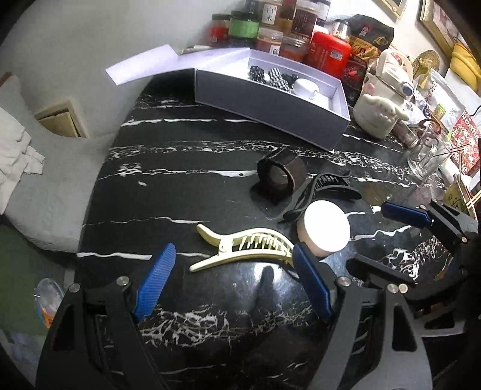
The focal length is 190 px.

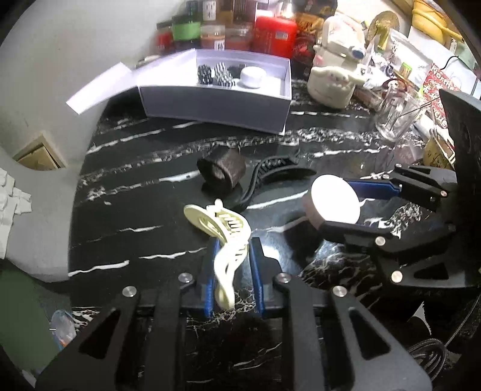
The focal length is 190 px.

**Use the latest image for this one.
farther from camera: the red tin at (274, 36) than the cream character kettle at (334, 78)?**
yes

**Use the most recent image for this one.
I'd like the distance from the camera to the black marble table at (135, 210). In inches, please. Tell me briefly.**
Estimated at 6.9 inches.

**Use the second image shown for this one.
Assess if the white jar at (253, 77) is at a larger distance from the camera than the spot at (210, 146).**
yes

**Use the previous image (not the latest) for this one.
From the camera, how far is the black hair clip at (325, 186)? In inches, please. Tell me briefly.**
It's about 6.9 inches away.

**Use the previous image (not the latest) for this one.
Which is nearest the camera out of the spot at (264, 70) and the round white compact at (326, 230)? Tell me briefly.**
Going with the round white compact at (326, 230).

